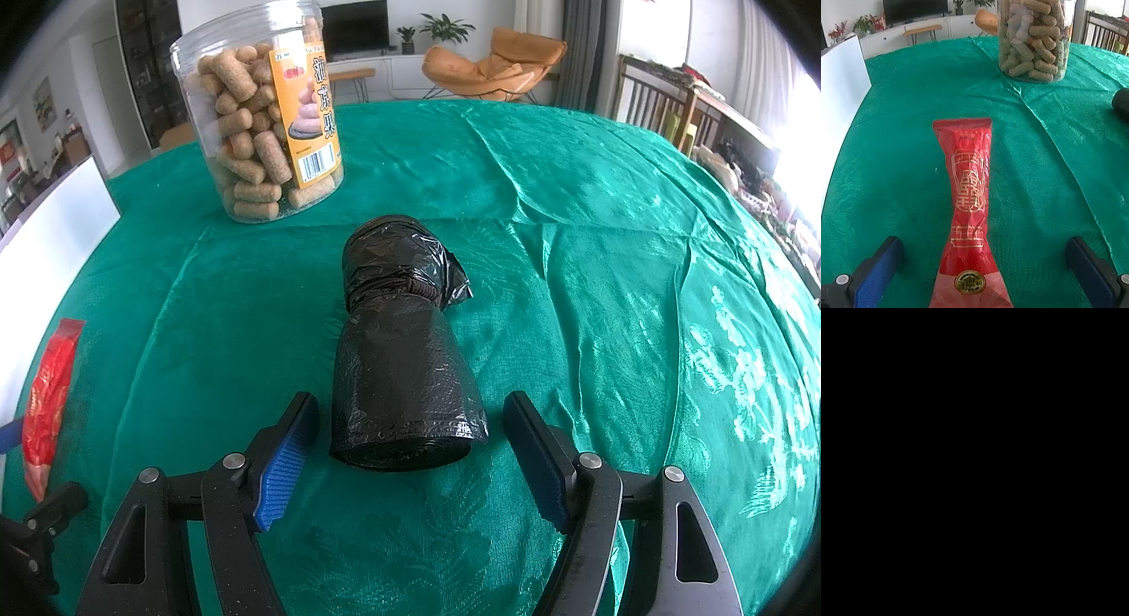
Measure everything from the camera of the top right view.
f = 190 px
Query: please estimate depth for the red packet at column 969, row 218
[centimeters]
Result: Its depth is about 9.6 cm.
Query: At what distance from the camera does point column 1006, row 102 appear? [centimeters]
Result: Roughly 22.4 cm from the viewpoint.
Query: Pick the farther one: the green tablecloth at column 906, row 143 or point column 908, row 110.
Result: Point column 908, row 110.
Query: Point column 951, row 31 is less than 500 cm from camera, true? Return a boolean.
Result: true
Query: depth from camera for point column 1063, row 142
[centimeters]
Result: Its depth is about 17.4 cm.
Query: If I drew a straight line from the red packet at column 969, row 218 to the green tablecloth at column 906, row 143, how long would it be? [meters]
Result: 0.115 m or so.
